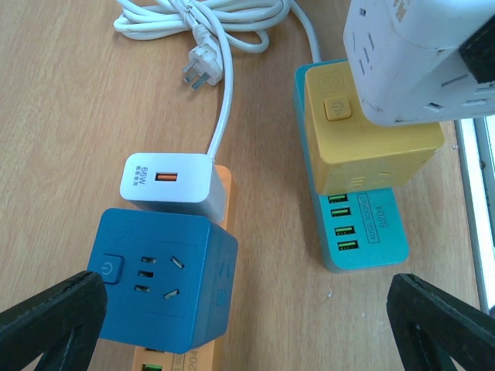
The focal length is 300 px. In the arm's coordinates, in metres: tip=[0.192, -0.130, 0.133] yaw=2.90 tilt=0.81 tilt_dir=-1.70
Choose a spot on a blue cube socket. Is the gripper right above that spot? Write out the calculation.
Blue cube socket: at (165, 266)
Going straight down, the gripper lands at: (270, 293)
Offset right in the image ~ -0.042 m
Offset up in the image ~ 0.010 m
Image right, in the arm's axes = (cos(yaw), sin(yaw)) = (cos(2.90), sin(2.90)) = (-0.971, 0.239)
Image up, in the arm's axes = (-sin(yaw), cos(yaw)) = (-0.239, -0.971)
Move = offset right * image right + offset up * image up = -0.042 * (-0.971, 0.239) + 0.010 * (-0.239, -0.971) = (0.038, -0.020) m
New position = tip + move = (0.192, -0.130) + (0.038, -0.020) = (0.230, -0.150) m
Length of the move = sqrt(0.038**2 + (-0.020)**2) = 0.043 m
Lined up (within 0.02 m)? 0.043 >= 0.02, so no
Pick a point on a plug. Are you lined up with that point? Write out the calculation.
Plug: at (205, 65)
Going straight down, the gripper lands at: (270, 293)
Offset right in the image ~ -0.050 m
Offset up in the image ~ 0.180 m
Image right, in the arm's axes = (cos(yaw), sin(yaw)) = (cos(2.90), sin(2.90)) = (-0.971, 0.239)
Image up, in the arm's axes = (-sin(yaw), cos(yaw)) = (-0.239, -0.971)
Move = offset right * image right + offset up * image up = -0.050 * (-0.971, 0.239) + 0.180 * (-0.239, -0.971) = (0.006, -0.187) m
New position = tip + move = (0.192, -0.130) + (0.006, -0.187) = (0.198, -0.317) m
Length of the move = sqrt(0.006**2 + (-0.187)**2) = 0.187 m
Lined up (within 0.02 m)? 0.187 >= 0.02, so no
